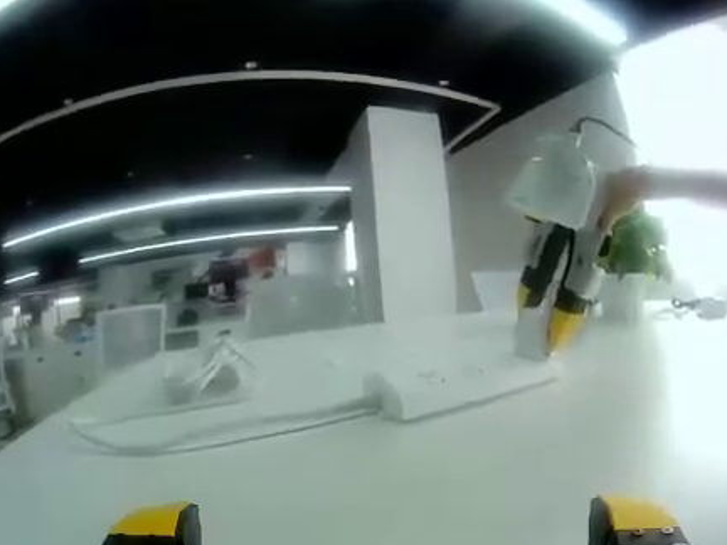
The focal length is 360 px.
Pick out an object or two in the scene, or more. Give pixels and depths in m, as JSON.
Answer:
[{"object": "power strip", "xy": [463, 384], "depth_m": 0.287}]

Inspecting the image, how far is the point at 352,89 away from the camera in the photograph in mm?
2993

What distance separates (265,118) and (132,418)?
11.564ft

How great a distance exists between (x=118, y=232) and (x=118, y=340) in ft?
10.435

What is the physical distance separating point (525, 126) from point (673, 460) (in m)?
2.739

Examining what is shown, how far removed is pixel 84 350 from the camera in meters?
1.807

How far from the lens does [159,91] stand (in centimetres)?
246.7

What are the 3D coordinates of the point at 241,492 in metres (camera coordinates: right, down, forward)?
(-0.076, 0.128, 0.176)

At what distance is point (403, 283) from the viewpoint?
320.4cm

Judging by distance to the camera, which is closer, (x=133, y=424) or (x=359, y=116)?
(x=133, y=424)

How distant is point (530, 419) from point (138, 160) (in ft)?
14.359

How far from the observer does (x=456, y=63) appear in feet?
7.974

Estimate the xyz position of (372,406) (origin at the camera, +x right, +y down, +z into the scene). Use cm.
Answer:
(0.8, 11.9, 30.2)

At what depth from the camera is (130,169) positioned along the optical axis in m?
3.450

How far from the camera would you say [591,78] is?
5.368ft

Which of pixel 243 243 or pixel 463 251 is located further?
pixel 243 243

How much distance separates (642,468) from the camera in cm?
14.0

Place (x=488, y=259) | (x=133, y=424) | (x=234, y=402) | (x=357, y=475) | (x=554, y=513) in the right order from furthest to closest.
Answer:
(x=488, y=259)
(x=234, y=402)
(x=133, y=424)
(x=357, y=475)
(x=554, y=513)
